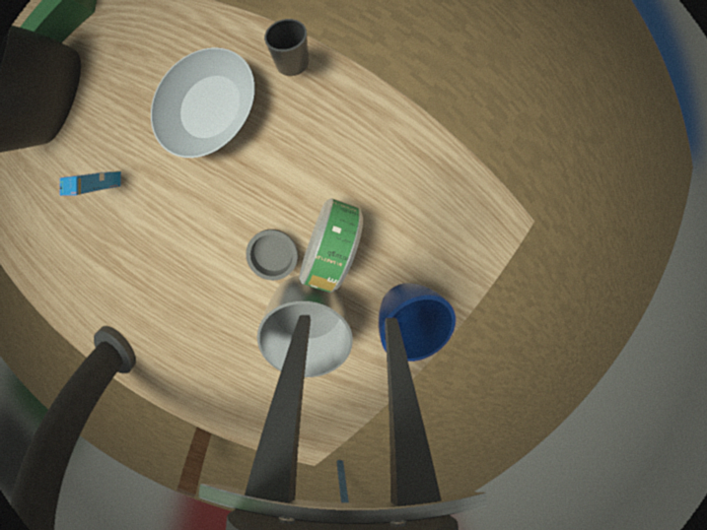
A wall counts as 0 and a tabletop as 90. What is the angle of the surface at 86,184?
~0°

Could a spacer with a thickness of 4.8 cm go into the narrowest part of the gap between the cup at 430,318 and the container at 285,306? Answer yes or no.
no

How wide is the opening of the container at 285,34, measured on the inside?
~3.3 cm

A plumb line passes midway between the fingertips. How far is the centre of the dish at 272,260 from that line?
~6.8 cm

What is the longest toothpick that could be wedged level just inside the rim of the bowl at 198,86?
~11.5 cm

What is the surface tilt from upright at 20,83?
~1°

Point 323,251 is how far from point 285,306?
~12.9 cm

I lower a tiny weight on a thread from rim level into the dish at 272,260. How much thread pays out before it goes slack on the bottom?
~1.3 cm

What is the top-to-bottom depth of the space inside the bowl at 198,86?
~2.9 cm

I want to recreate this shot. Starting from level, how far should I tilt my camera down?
~69°

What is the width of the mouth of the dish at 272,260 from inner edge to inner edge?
~4.7 cm

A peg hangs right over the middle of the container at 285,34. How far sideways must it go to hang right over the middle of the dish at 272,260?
~21.4 cm

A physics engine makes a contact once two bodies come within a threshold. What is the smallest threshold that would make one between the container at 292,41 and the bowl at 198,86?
~2.3 cm

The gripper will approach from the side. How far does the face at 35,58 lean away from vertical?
~1°

